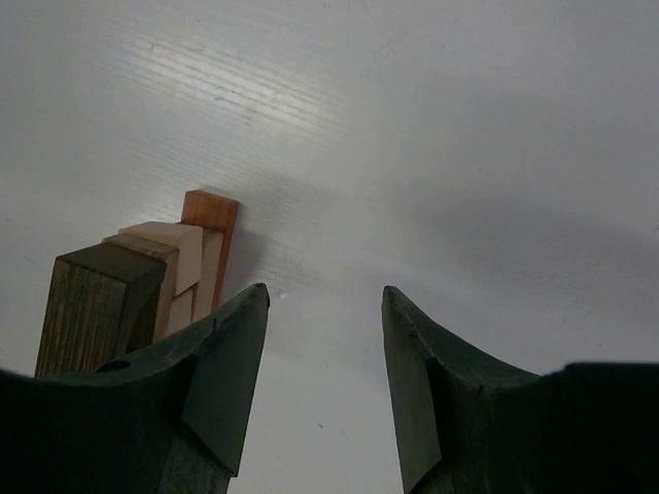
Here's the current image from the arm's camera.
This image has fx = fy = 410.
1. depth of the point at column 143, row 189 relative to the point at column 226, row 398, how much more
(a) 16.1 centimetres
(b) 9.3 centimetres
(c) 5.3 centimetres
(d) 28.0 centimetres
a
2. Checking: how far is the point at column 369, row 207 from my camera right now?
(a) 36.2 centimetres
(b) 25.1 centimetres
b
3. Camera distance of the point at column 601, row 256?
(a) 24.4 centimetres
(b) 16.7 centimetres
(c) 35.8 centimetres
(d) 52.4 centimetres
a
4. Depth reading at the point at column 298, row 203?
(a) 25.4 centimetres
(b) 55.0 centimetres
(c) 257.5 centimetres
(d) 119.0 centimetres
a
